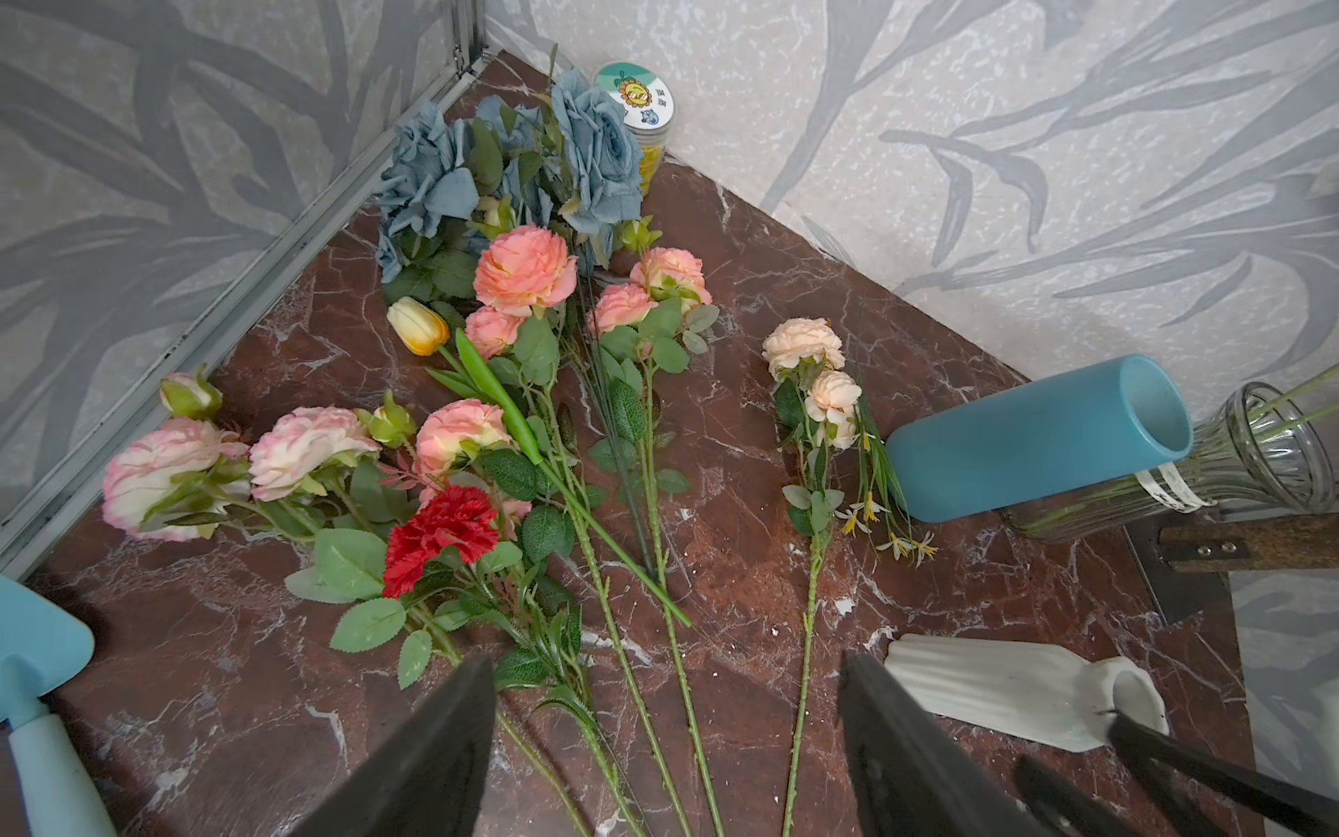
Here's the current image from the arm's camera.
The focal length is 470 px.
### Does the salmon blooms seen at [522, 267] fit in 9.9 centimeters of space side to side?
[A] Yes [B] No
A

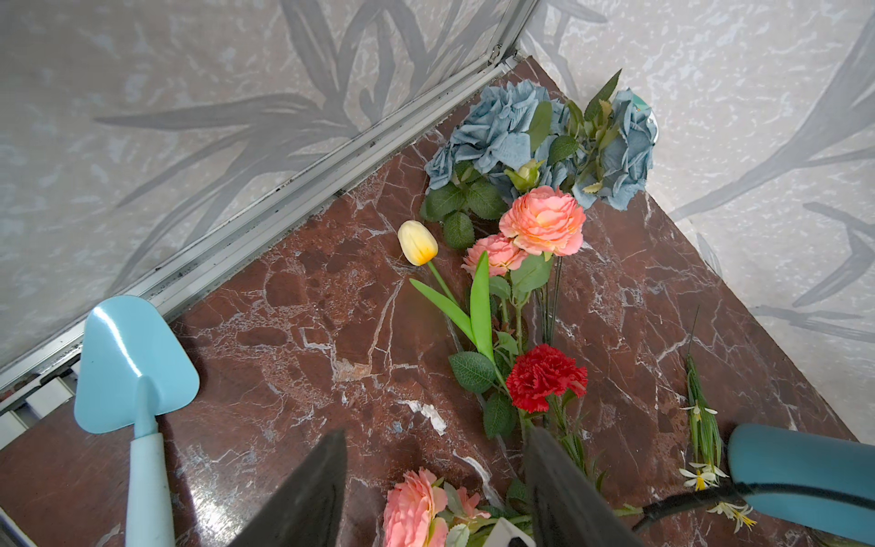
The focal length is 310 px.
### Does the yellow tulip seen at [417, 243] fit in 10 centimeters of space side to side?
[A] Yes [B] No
A

